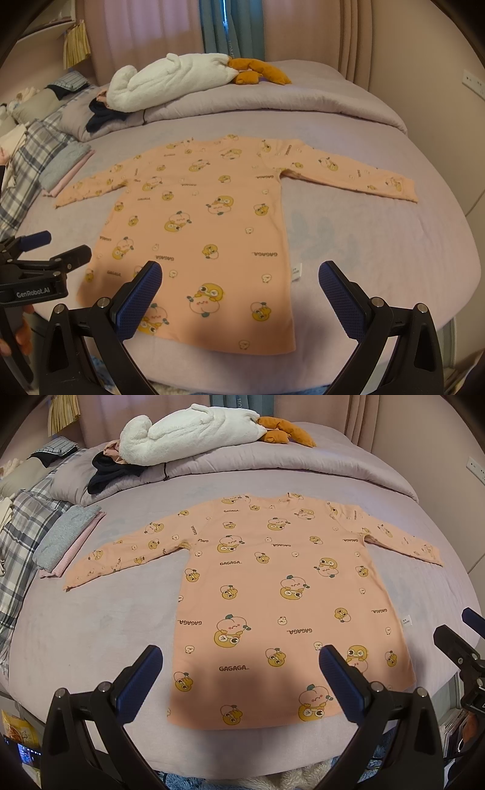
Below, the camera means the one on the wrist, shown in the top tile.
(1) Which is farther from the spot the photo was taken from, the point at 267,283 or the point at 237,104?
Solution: Probably the point at 237,104.
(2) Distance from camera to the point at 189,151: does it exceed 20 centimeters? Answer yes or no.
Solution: Yes.
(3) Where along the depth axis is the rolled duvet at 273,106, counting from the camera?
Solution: Roughly 58.4 centimeters.
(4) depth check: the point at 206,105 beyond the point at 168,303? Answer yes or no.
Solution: Yes.
